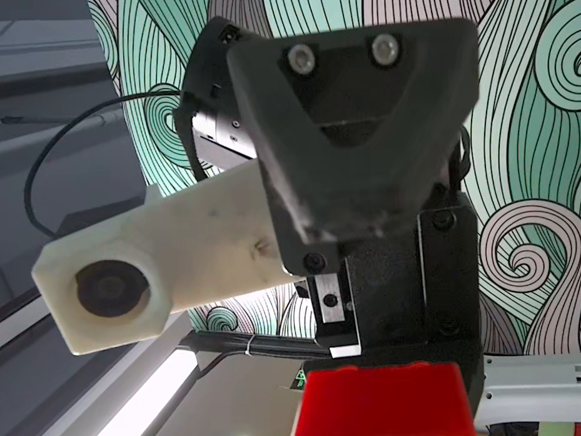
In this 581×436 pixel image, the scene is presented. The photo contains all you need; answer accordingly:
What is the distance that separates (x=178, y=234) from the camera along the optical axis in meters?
0.177

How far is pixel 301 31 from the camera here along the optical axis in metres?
0.653

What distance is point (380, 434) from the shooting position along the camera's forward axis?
0.078 m

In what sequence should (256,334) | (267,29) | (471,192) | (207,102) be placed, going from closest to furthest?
(207,102) → (471,192) → (267,29) → (256,334)

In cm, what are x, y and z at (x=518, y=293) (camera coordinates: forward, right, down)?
(65.7, 39.3, 12.0)

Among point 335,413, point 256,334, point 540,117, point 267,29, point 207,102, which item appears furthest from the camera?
point 256,334

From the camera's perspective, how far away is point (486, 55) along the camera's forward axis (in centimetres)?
54.8

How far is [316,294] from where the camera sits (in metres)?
0.187

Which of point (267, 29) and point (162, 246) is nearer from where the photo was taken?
point (162, 246)

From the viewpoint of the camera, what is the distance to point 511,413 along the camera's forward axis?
0.372 m

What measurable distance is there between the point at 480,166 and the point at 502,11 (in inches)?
7.82

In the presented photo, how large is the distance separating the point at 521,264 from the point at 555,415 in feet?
1.088

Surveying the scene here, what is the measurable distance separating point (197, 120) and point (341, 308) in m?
0.122

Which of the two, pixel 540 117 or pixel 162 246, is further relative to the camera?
pixel 540 117

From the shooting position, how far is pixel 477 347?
15.5 centimetres

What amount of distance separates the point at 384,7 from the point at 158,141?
483 millimetres

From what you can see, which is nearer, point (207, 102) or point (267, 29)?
point (207, 102)

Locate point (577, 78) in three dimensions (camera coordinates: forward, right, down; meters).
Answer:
(0.508, 0.385, -0.177)

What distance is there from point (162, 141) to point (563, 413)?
0.768 metres

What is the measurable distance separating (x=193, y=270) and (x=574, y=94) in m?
0.568

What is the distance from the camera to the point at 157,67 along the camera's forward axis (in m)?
0.798

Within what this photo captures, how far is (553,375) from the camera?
0.358 m

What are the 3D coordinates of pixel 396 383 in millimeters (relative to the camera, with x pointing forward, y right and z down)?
(91, 24, 35)
